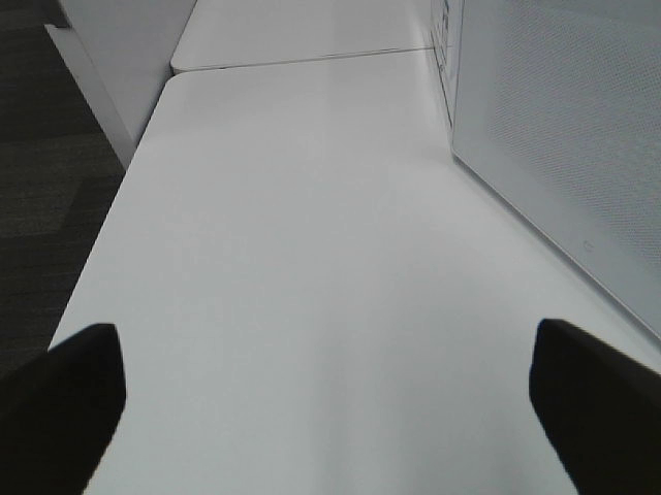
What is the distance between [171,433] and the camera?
1.194ft

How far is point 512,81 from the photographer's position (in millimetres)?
405

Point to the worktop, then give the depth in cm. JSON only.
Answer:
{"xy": [311, 259], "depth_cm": 46.0}

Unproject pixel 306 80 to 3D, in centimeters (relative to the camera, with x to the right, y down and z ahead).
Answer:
(-2.9, -19.0, 66.9)

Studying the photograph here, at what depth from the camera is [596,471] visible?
9.7 centimetres

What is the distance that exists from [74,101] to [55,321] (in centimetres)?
106.5

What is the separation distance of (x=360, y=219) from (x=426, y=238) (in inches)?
2.58

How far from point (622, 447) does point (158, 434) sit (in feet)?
1.124

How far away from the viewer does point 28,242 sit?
1.484 meters

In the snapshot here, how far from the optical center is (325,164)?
1.802 feet

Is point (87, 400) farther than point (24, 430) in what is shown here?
Yes

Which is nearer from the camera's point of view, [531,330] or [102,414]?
[102,414]

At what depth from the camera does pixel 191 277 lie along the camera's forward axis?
0.461 metres

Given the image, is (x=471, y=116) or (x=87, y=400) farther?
(x=471, y=116)

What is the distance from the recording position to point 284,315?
422 mm

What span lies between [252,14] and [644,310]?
2.270 feet

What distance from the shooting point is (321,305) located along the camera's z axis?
424 millimetres

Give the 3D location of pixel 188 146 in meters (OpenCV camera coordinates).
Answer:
(-0.164, -0.092, 0.598)
